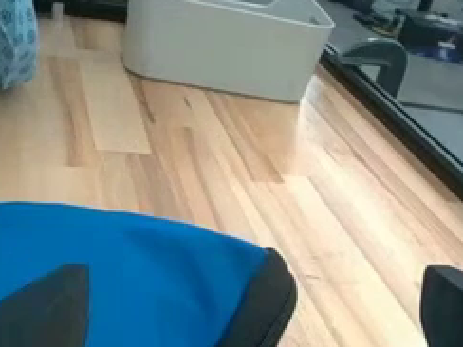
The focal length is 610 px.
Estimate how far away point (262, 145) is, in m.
0.510
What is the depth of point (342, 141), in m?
0.556
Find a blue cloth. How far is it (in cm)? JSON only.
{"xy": [169, 270], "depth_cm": 23.2}
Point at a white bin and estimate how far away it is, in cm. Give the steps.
Position in the image: (207, 42)
Edges: (127, 13), (318, 54)
Apparent size = sqrt((318 - 127)^2 + (54 - 13)^2) = 195 px
Physical size: about 18.0 cm
Depth = focal length * physical size / apparent size = 610 * 18.0 / 195 = 56.3 cm
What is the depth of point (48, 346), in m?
0.082
